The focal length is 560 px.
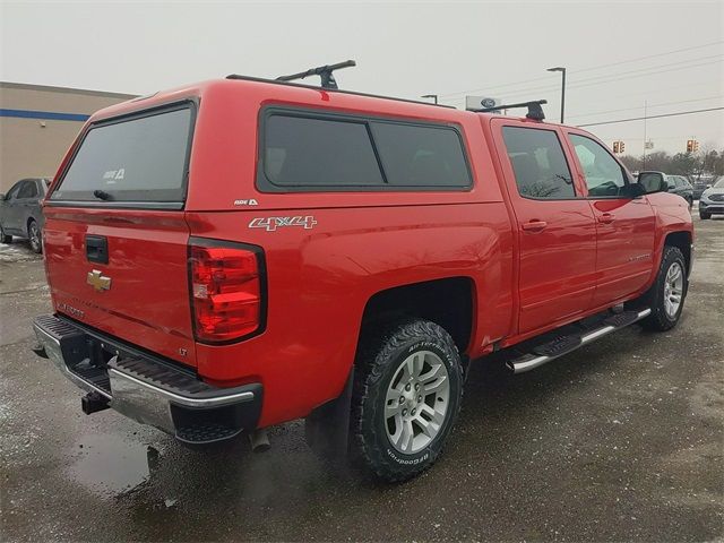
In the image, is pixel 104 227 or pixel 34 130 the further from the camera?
pixel 34 130

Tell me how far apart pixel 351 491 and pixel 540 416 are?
154 cm

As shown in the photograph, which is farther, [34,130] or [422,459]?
[34,130]

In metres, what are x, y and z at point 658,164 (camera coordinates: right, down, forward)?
(32.88, -11.84, 61.47)

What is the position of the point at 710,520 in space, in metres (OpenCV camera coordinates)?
(1.65, 1.18, 2.63)

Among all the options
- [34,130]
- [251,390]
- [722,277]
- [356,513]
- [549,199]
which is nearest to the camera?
[251,390]

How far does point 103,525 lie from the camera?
266cm

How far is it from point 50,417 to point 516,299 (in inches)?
130

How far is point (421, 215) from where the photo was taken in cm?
297

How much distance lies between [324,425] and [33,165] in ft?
91.9

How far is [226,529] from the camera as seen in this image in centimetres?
262

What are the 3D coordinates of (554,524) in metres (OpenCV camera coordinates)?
(0.91, 1.20, 2.63)

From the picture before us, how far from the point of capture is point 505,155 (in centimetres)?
364

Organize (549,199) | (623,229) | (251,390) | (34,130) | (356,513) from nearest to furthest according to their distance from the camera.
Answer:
(251,390) < (356,513) < (549,199) < (623,229) < (34,130)

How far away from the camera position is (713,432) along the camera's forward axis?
3502mm

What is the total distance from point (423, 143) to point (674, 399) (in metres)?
2.66

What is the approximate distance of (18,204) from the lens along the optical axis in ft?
41.4

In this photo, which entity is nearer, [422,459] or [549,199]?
[422,459]

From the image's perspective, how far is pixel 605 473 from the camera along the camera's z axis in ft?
10.1

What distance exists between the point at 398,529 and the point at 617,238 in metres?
3.06

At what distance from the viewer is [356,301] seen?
2.63 metres

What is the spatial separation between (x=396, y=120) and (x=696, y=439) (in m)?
2.67

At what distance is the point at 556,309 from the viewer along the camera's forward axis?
3.97 meters
